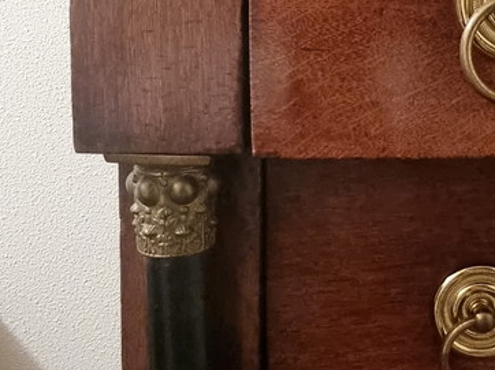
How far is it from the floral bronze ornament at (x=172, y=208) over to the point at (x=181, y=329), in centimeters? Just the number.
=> 5
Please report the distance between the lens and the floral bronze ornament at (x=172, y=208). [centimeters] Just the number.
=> 49
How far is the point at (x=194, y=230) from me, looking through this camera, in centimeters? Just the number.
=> 49
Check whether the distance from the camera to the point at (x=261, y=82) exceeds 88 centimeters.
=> no
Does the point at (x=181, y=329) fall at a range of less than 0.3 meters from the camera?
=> no
